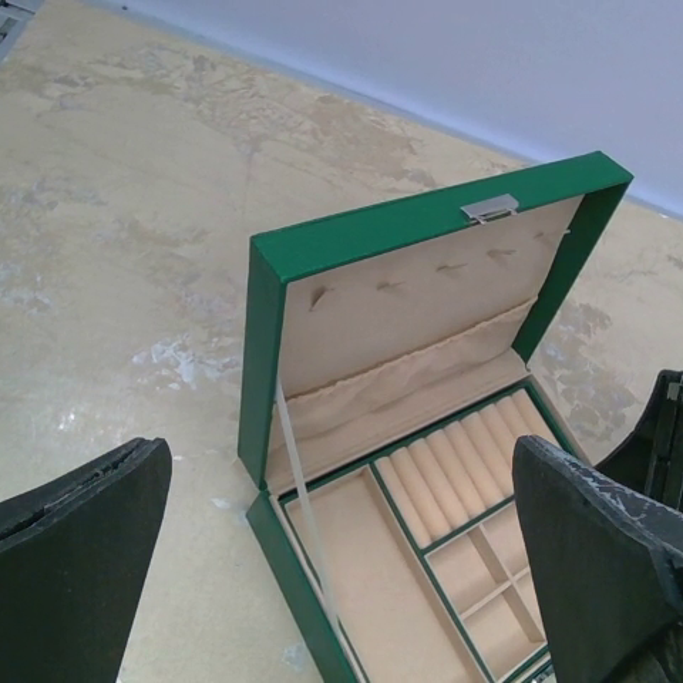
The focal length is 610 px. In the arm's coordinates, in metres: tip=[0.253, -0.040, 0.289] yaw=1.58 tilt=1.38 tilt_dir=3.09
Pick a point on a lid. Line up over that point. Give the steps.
Lid: at (447, 262)
Where the gripper would land: (216, 607)
Error right in the picture ≈ 0.085 m
Error up in the picture ≈ 0.155 m
Picture right, in the arm's axes = (cos(yaw), sin(yaw)) = (cos(1.58), sin(1.58)) = (-0.009, 1.000)
Picture up, in the arm's axes = (-sin(yaw), cos(yaw)) = (-1.000, -0.009)
Move = error right × picture right + error up × picture up = 0.085 × (-0.009, 1.000) + 0.155 × (-1.000, -0.009) = (-0.156, 0.084) m
Target = tip + move = (0.253, -0.040) + (-0.156, 0.084) = (0.097, 0.044) m
Distance to move = √((-0.156)² + 0.084²) = 0.177 m
Lined up already (within 0.02 m)? 0.177 ≥ 0.02, so no
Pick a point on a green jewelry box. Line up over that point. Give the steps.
Green jewelry box: at (409, 290)
Where the gripper would land: (216, 607)
Error right in the picture ≈ 0.067 m
Error up in the picture ≈ 0.141 m
Picture right, in the arm's axes = (cos(yaw), sin(yaw)) = (cos(1.58), sin(1.58)) = (-0.009, 1.000)
Picture up, in the arm's axes = (-sin(yaw), cos(yaw)) = (-1.000, -0.009)
Move = error right × picture right + error up × picture up = 0.067 × (-0.009, 1.000) + 0.141 × (-1.000, -0.009) = (-0.142, 0.066) m
Target = tip + move = (0.253, -0.040) + (-0.142, 0.066) = (0.111, 0.026) m
Distance to move = √((-0.142)² + 0.066²) = 0.157 m
Lined up already (within 0.02 m)? 0.157 ≥ 0.02, so no
